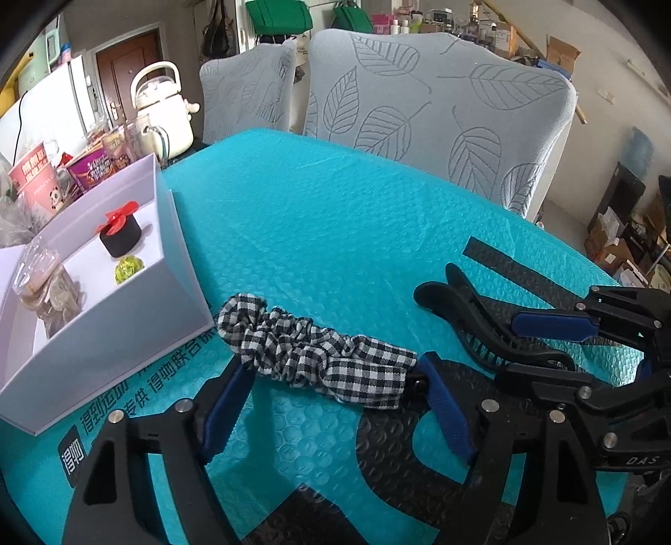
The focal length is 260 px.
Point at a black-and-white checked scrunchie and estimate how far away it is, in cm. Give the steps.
Position in the image: (310, 356)
Endpoints: (300, 387), (321, 326)
Apparent span = sqrt((321 - 300)^2 + (387 - 326)^2) = 65 px
Physical span: about 2.7 cm
Distance = focal length * physical span / apparent span = 260 * 2.7 / 65 = 10.8 cm
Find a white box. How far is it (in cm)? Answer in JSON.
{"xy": [126, 310], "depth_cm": 9.4}
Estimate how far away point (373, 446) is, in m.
0.10
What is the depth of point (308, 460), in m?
0.09
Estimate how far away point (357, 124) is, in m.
0.36
